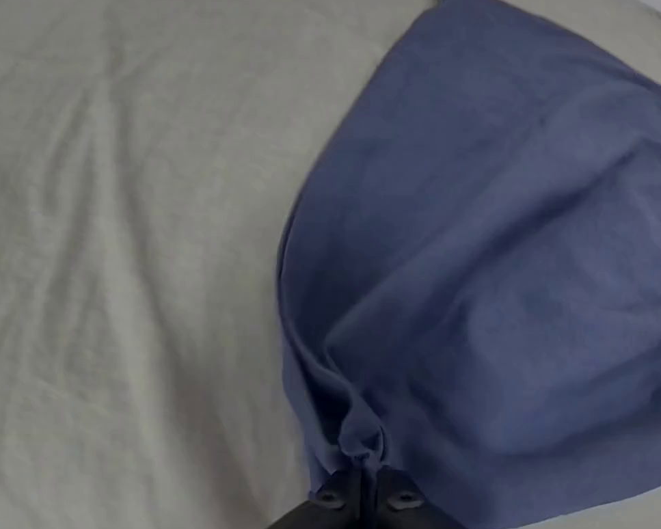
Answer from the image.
| deeper object, pixel [387, 361] vs pixel [543, 117] | pixel [543, 117] |
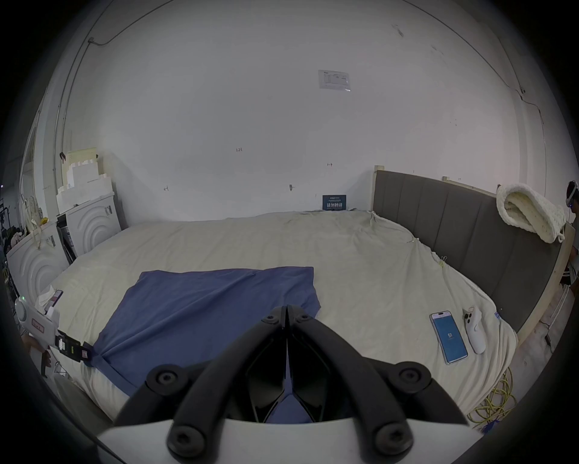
| deeper object, pixel [286, 229] vs pixel [269, 191] | pixel [269, 191] |
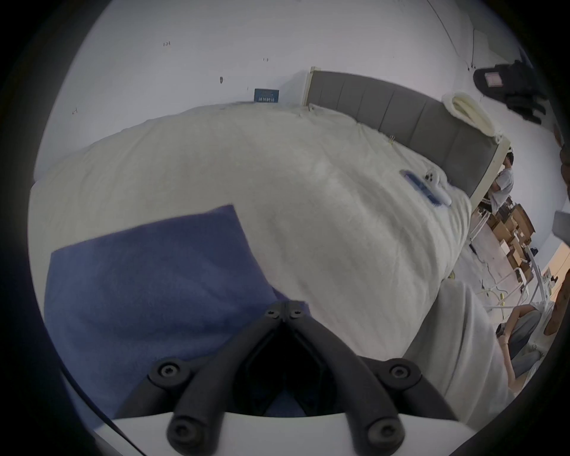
| deeper object, pixel [332, 277] vs pixel [337, 184] | pixel [337, 184] |
